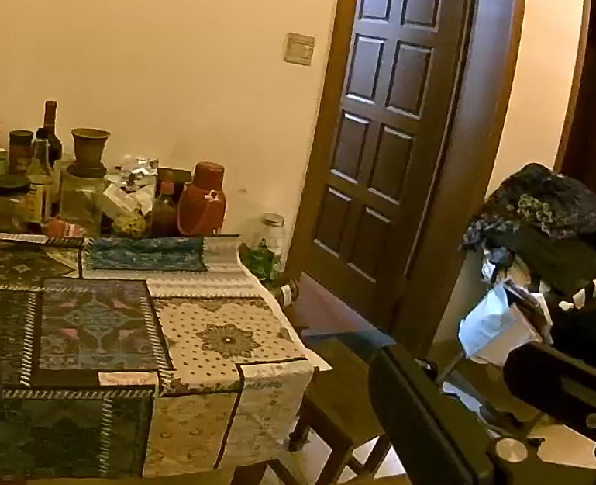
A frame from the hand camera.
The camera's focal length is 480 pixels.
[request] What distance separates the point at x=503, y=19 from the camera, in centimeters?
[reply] 166.2 centimeters
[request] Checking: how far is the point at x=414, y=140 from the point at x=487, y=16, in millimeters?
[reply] 674 millimeters
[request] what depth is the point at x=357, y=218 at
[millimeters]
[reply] 2467 millimeters
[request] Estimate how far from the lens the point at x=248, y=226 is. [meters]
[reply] 1.483 meters
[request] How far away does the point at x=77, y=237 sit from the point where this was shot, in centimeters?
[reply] 89.5 centimeters
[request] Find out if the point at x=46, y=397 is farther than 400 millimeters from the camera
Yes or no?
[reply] yes
